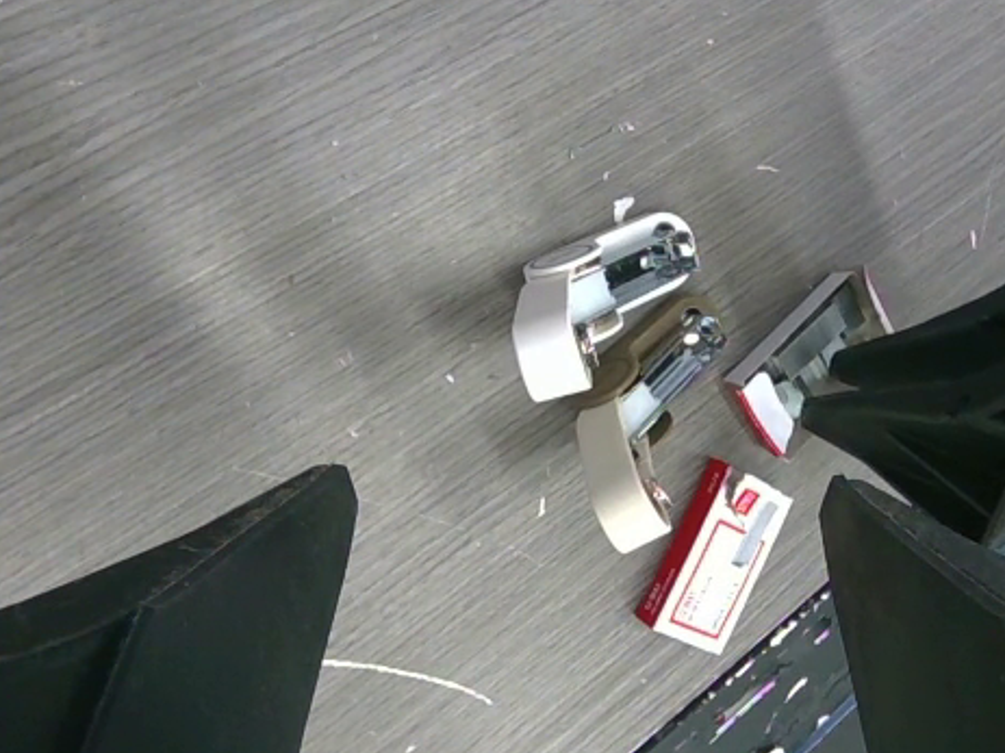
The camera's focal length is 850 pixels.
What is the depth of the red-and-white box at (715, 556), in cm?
32.1
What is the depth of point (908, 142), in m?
0.354
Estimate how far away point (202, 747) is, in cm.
9.3
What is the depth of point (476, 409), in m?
0.279
